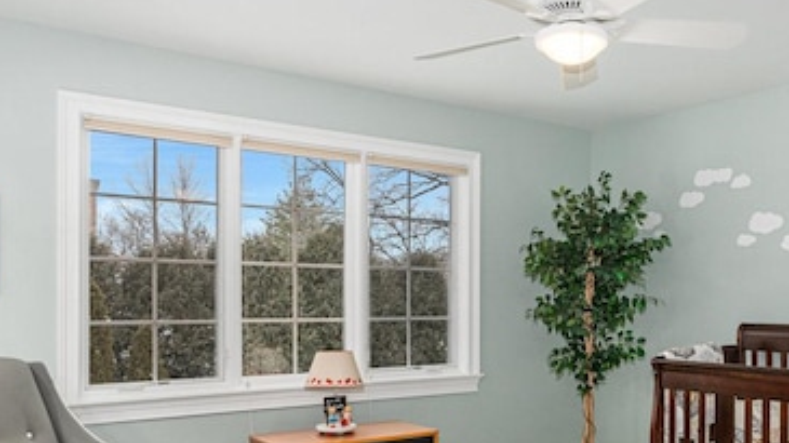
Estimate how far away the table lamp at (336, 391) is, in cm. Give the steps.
Edge pixels: (334, 349), (334, 434)
Real size ≈ 41.2 cm
Size in the image = 434 - 349 = 85 px
Focal length ≈ 810 px
Distance from the camera = focal length * real size / size in the image = 810 * 41.2 / 85 = 392.6 cm
